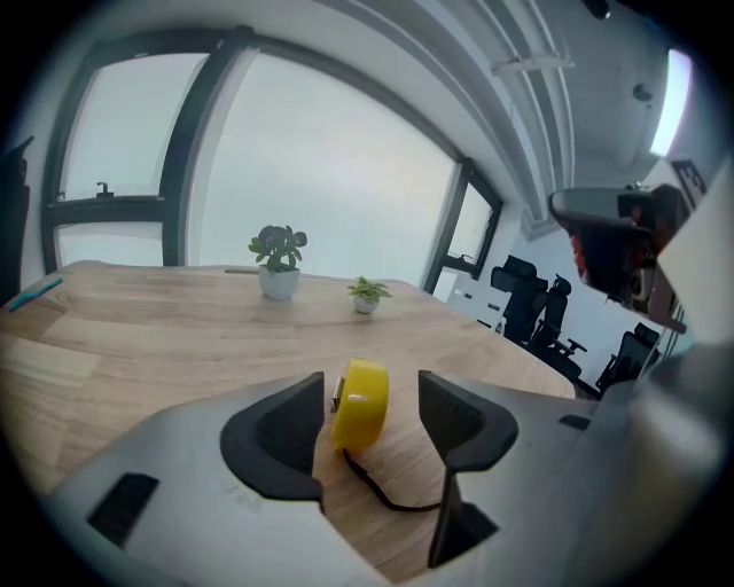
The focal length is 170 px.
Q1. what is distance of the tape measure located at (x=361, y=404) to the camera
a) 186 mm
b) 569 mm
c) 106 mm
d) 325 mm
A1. c)

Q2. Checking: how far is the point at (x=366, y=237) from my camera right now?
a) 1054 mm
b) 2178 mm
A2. a)

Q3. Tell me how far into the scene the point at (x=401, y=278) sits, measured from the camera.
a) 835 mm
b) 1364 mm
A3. b)

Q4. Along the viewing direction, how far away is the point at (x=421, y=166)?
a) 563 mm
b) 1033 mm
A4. b)

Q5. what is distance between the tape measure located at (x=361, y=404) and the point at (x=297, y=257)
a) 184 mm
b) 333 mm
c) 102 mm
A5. b)

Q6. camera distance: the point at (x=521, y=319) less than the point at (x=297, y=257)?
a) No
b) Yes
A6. a)

